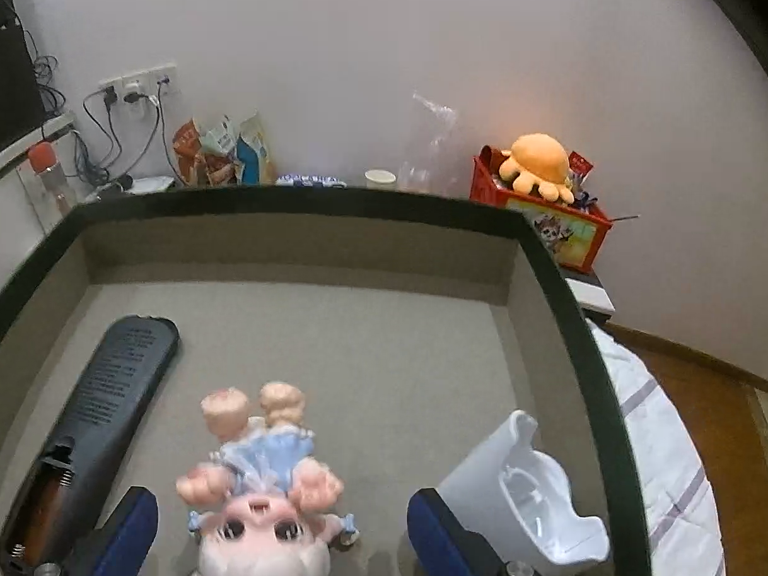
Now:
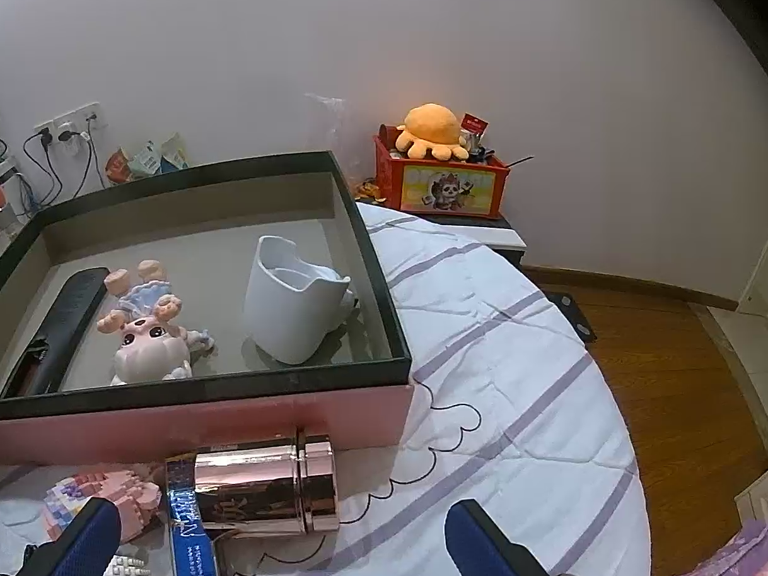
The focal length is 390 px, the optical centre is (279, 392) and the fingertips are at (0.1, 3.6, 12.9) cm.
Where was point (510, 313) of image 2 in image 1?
[681, 505]
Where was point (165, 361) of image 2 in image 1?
out of view
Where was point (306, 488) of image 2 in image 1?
out of view
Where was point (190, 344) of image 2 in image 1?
[330, 543]
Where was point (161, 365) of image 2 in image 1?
out of view
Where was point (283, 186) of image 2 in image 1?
[435, 241]
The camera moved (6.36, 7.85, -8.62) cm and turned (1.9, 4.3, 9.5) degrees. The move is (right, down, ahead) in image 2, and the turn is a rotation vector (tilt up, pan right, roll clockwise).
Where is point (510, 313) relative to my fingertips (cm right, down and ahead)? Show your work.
Match in image 1: (681, 505)
Lens distortion: too large to triangulate
Estimated depth ≈ 22.1 cm
Right of the camera ≈ 15.2 cm
Down from the camera ≈ -5.2 cm
Offset = (right, down, depth) - fingertips = (15.2, -5.2, 22.1) - (0.1, 3.6, 12.9) = (15.1, -8.8, 9.2) cm
Between the fingers? no
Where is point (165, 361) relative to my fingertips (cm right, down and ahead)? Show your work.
Match in image 1: out of view, so can't triangulate
Estimated depth ≈ 18.5 cm
Right of the camera ≈ -5.6 cm
Down from the camera ≈ -1.5 cm
Offset = (right, down, depth) - fingertips = (-5.6, -1.5, 18.5) - (0.1, 3.6, 12.9) = (-5.7, -5.1, 5.6) cm
Between the fingers? no
